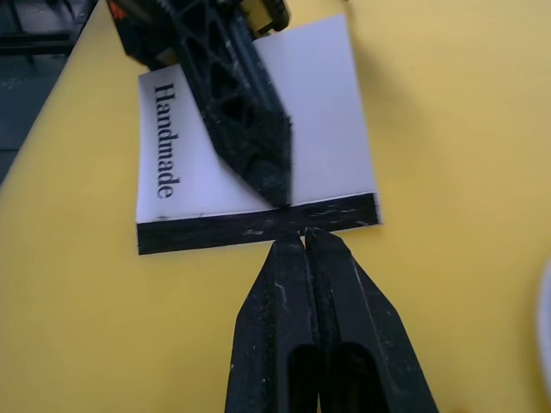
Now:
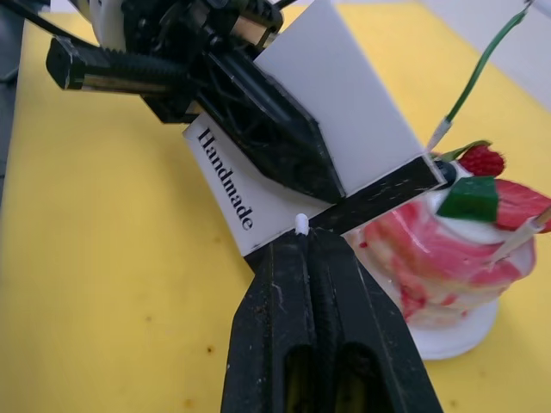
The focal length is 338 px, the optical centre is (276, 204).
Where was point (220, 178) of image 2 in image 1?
moved
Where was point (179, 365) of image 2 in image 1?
out of view
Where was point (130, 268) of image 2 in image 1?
[165, 325]
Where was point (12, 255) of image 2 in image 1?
out of view
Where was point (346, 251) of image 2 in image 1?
on the gripper
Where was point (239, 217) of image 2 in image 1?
moved
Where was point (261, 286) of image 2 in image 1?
on the gripper
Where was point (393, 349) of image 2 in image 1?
on the gripper
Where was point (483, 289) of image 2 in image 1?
out of view
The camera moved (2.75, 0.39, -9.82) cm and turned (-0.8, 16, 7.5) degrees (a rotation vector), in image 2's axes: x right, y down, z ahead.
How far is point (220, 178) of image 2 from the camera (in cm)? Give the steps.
In image 1: it moved, so can't triangulate
Estimated depth: about 14.9 cm
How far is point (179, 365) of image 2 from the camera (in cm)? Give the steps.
In image 1: out of view, so can't triangulate
Estimated depth: about 15.9 cm
